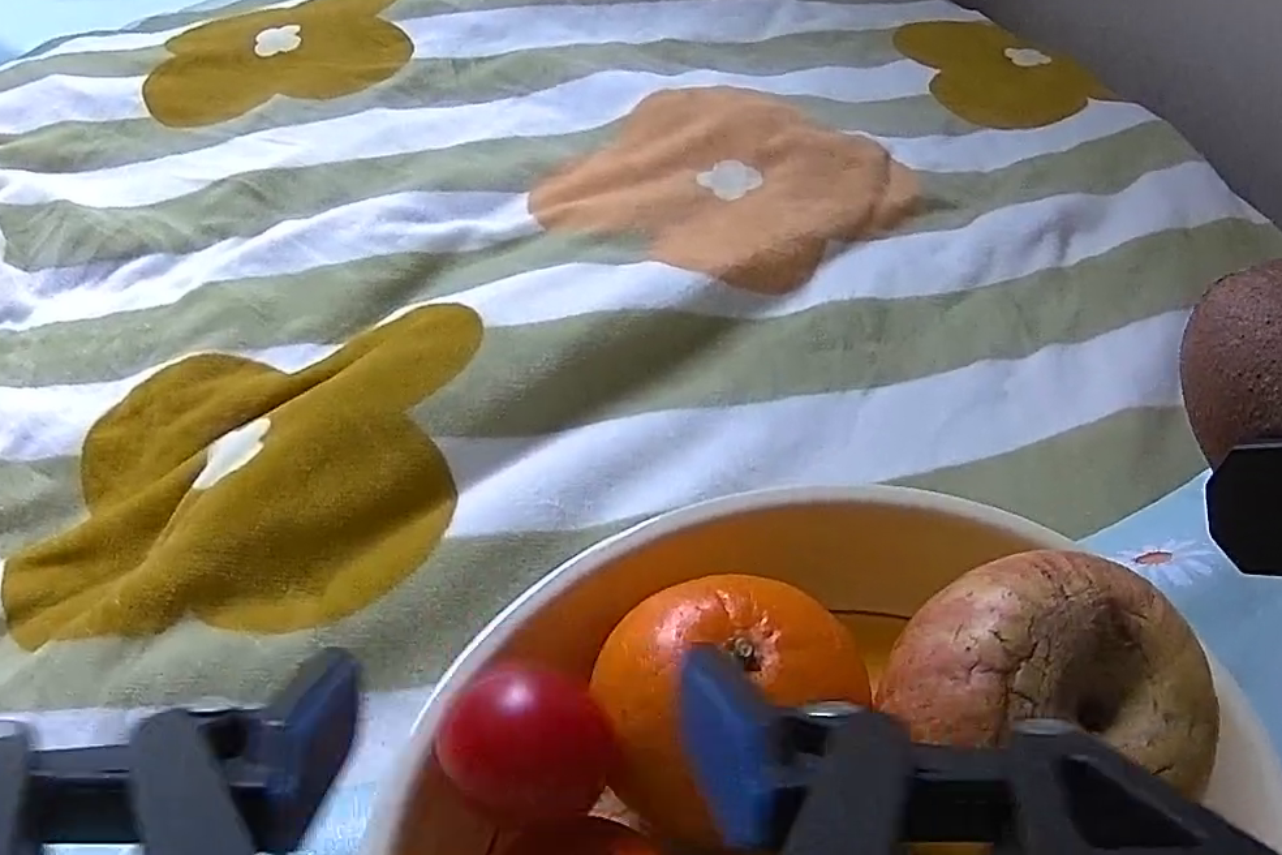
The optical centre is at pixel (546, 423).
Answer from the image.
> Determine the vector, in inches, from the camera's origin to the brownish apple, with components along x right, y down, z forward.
(3.7, 1.5, 5.8)
